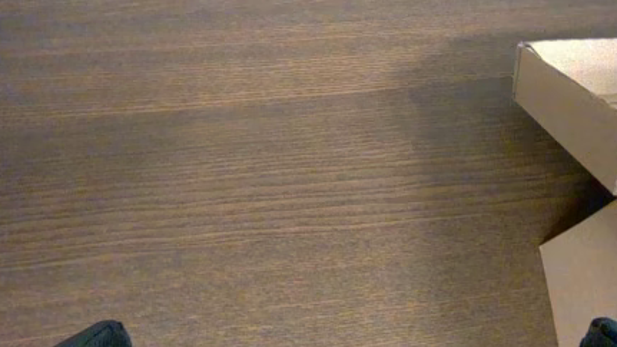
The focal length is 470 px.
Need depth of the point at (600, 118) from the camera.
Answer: 20.9cm
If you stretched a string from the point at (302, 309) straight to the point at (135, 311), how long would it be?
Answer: 10.4cm
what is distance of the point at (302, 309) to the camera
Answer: 29.1cm
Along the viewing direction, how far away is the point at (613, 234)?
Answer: 20.8cm
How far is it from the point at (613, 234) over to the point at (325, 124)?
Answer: 19.9cm
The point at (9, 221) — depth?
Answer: 33.4cm
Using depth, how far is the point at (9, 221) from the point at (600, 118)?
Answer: 36.6cm
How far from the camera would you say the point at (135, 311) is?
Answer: 30.2cm
